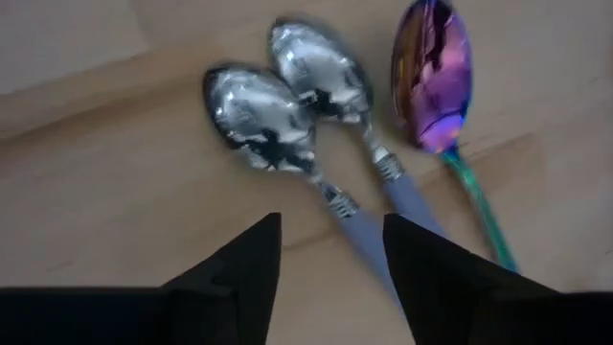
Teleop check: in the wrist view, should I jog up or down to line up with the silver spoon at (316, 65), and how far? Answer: Up: 54 millimetres.
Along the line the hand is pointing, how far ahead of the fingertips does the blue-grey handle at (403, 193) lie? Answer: 38 millimetres.
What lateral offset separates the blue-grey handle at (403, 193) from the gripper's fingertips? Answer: Right: 35 millimetres.
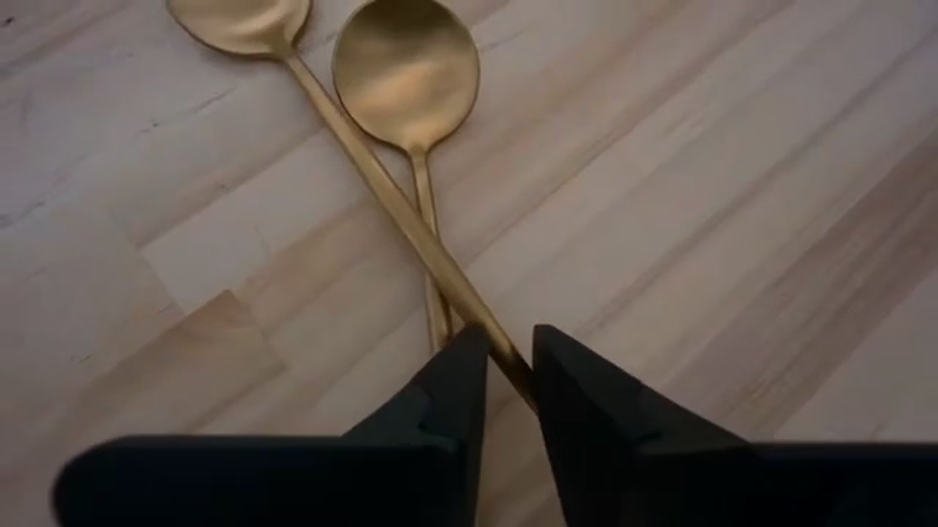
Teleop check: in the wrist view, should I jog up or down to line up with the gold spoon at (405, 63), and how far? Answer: Up: 64 millimetres.
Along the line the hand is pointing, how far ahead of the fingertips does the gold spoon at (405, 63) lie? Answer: 41 millimetres.
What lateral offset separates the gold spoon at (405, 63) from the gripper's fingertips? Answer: Left: 28 millimetres.
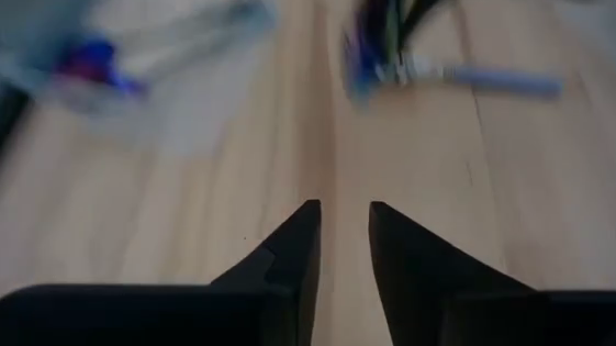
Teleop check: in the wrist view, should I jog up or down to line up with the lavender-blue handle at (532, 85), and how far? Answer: Up: 13 millimetres.
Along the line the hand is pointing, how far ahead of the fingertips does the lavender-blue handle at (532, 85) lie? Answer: 201 millimetres.
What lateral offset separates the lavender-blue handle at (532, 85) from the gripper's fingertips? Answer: Right: 166 millimetres.
